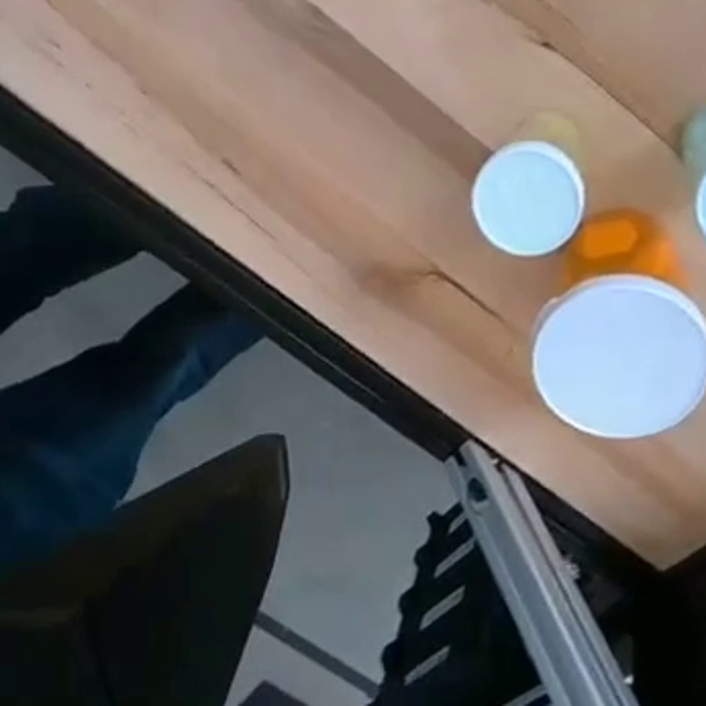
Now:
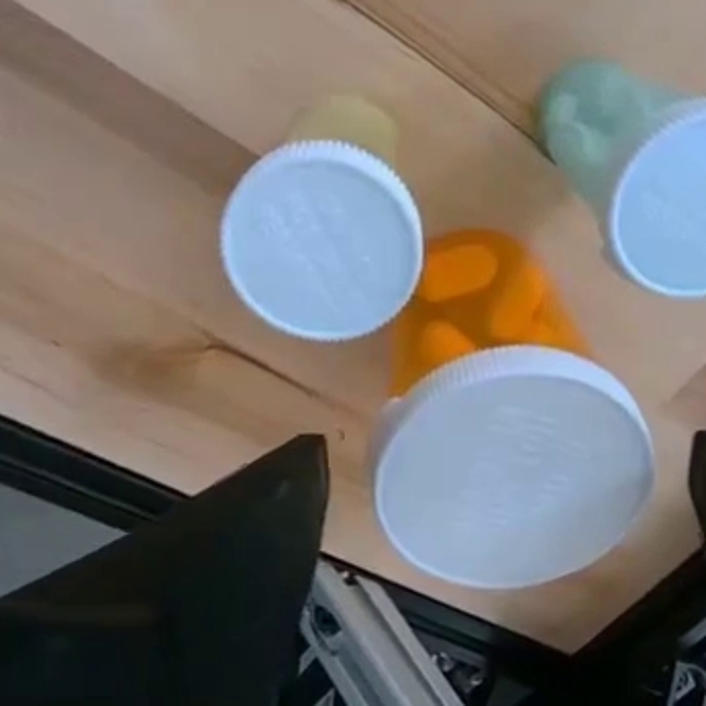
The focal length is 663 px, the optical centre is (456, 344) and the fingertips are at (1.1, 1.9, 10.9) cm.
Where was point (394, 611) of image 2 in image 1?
[529, 499]
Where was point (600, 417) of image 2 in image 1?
[681, 327]
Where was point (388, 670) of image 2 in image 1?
[519, 535]
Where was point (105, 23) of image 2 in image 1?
[410, 59]
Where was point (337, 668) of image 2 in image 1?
[481, 526]
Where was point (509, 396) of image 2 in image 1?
[622, 303]
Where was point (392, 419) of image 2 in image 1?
[550, 307]
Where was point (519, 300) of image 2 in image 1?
[648, 264]
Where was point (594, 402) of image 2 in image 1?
[677, 316]
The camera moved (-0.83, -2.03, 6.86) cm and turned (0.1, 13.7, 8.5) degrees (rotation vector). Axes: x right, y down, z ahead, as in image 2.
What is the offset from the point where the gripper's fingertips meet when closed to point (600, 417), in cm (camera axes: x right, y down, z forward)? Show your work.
In image 1: (681, 327)
Lens distortion: small
With the camera's turn undone = (681, 327) rotated by (-0.1, -13.7, -8.5) degrees = (511, 309)
Parallax in y = 309 - 417 = -108 px
Pixels from centre = 309 - 344 = -35 px
Depth = (focal length * move down - pixels from centre * move ahead) / parallax = (663 * (-2.03) - (-35) * 6.86) / (-108) = (-1345.89 - (-240.1)) / (-108) = -1105.79 / (-108) = 10.2 cm
Right of the camera = (x - centre x) * depth / focal length = (600 - 456) * 10.2 / 663 = 2.2 cm
Down from the camera = (y - centre y) * depth / focal length = (417 - 344) * 10.2 / 663 = 1.1 cm
From the fingertips = (right, down, depth) - fingertips = (2.2, 1.1, 10.2) - (1.1, 1.9, 10.9) = (1.1, -0.8, -0.7) cm
Would the fingertips close on that exact spot? yes
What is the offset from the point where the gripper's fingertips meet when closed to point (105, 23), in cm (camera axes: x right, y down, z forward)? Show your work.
In image 1: (410, 59)
Lens distortion: small
With the camera's turn undone = (410, 59) rotated by (-0.1, -13.7, -8.5) degrees = (200, 67)
Parallax in x = 200 - 105 = 95 px
Pixels from centre = 200 - 456 = -256 px
Depth = (focal length * move right - pixels from centre * move ahead) / parallax = (663 * (-0.83) - (-256) * 6.86) / 95 = (-550.29 - (-1756.16)) / 95 = 1205.87 / 95 = 12.7 cm
Right of the camera = (x - centre x) * depth / focal length = (105 - 456) * 12.7 / 663 = -6.7 cm
Down from the camera = (y - centre y) * depth / focal length = (23 - 344) * 12.7 / 663 = -6.1 cm
From the fingertips = (right, down, depth) - fingertips = (-6.7, -6.1, 12.7) - (1.1, 1.9, 10.9) = (-7.8, -8.0, 1.8) cm
Would the fingertips close on that exact spot? no
